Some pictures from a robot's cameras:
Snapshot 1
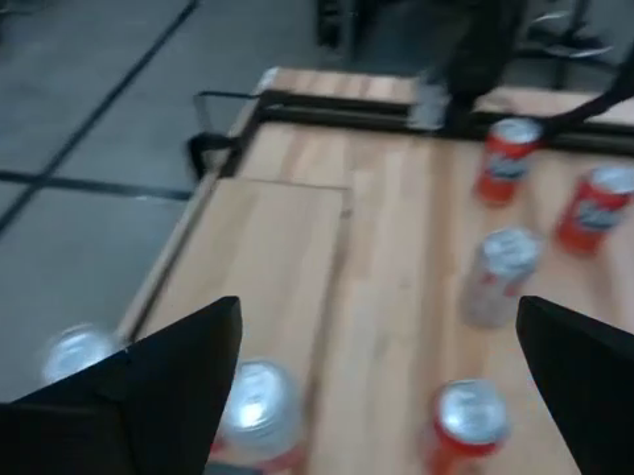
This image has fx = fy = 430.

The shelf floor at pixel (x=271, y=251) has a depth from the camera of 55.4 cm.
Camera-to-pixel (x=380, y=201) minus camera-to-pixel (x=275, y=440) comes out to 35.2 cm.
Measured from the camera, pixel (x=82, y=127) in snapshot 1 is 210.0 cm away.
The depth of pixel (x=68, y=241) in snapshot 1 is 163.9 cm.
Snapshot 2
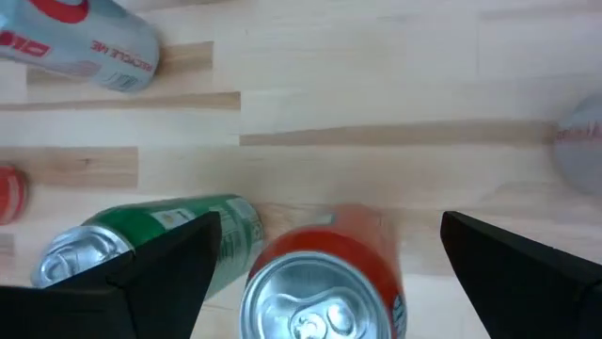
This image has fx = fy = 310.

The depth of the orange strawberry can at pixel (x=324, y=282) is 10.3 cm.
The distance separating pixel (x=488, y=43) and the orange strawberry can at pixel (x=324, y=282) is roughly 18.5 cm.
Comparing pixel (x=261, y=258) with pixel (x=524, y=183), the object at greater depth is pixel (x=524, y=183).
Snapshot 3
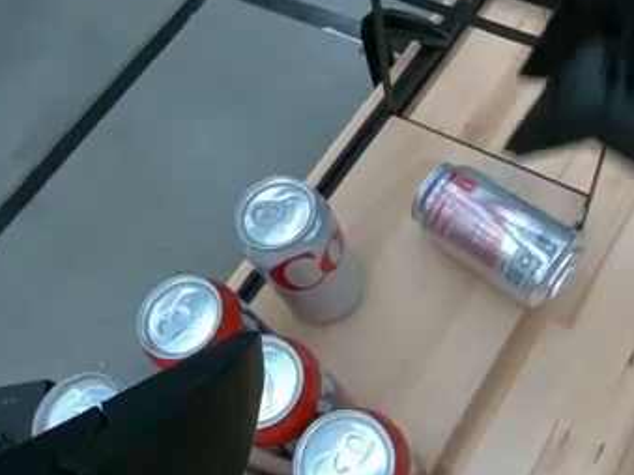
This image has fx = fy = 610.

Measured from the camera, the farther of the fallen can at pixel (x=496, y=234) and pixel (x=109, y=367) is pixel (x=109, y=367).
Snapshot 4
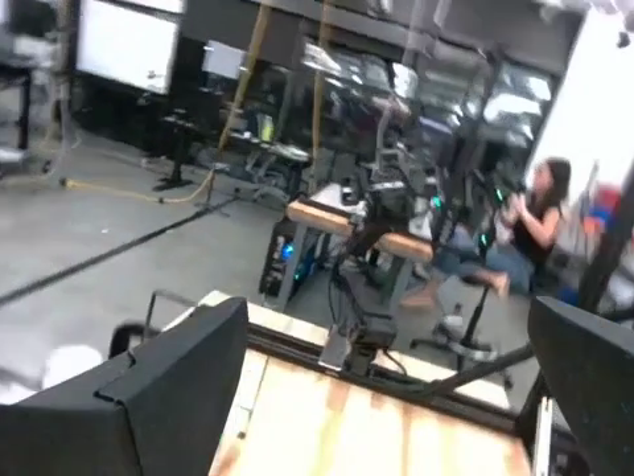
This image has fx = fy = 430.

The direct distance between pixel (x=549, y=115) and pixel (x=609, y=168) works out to 75.4 cm.
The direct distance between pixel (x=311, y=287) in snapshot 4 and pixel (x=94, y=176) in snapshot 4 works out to 240.6 cm.
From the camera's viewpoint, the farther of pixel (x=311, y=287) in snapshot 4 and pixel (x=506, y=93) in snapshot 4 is pixel (x=506, y=93) in snapshot 4.
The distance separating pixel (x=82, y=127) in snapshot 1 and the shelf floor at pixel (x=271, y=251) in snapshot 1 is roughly 195.1 cm.
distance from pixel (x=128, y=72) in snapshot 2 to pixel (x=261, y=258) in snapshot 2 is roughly 20.8 cm
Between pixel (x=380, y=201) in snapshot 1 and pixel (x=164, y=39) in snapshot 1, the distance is 257.4 cm.
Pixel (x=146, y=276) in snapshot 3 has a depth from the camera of 164.4 cm.
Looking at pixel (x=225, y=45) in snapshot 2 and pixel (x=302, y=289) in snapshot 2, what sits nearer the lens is pixel (x=302, y=289) in snapshot 2.
